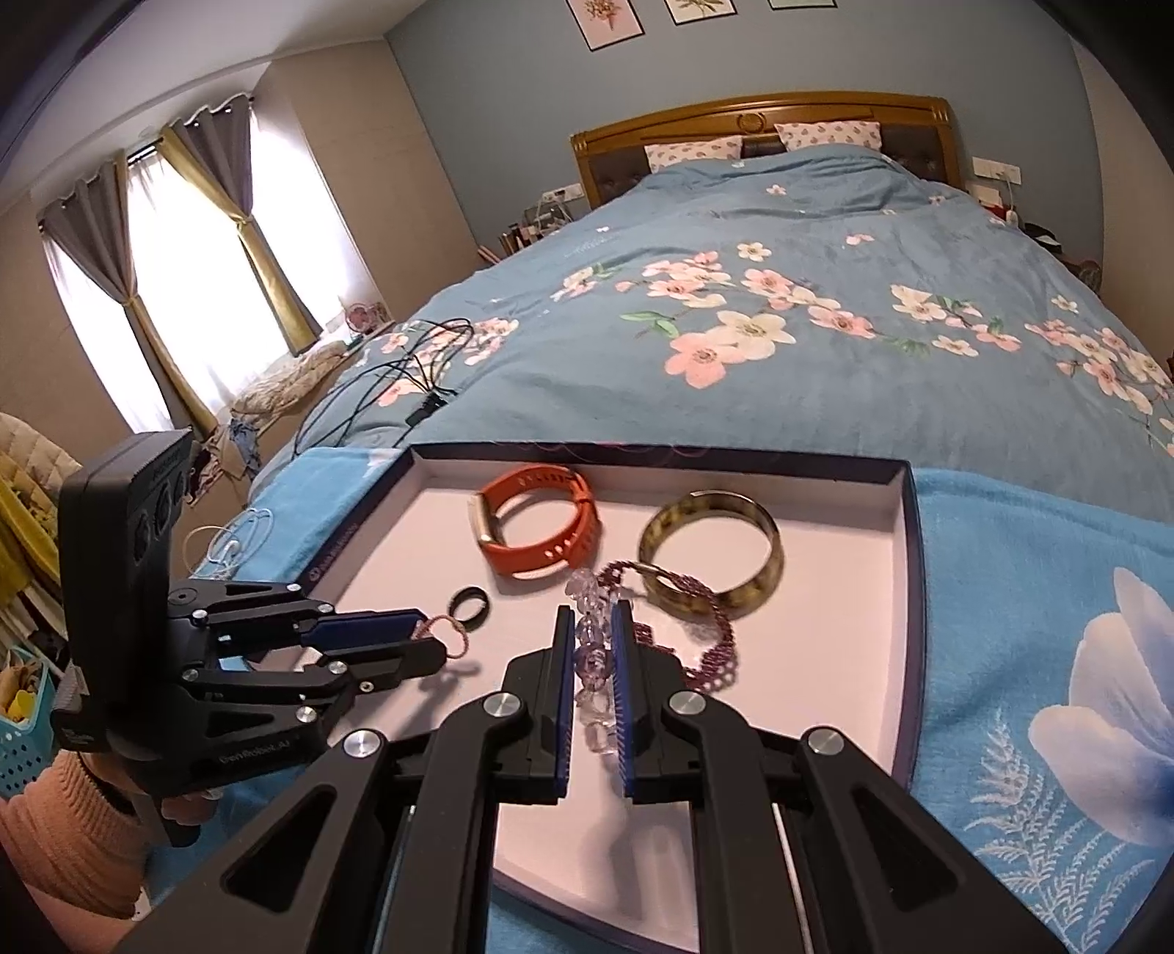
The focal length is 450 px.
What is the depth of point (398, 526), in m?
0.28
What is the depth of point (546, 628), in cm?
19.0
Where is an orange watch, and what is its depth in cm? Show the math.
Pixel: (572, 544)
Edge pixels: (471, 525), (596, 511)
Size in pixels = √((596 − 471)² + (525 − 511)²) = 126 px
Physical size ≈ 6.1 cm
Depth = focal length × physical size / size in pixels = 450 × 6.1 / 126 = 21.8 cm
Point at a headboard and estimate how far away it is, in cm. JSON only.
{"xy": [609, 150], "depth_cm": 165.3}
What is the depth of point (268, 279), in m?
1.72
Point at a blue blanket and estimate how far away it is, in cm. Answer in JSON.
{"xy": [825, 299], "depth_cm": 51.5}
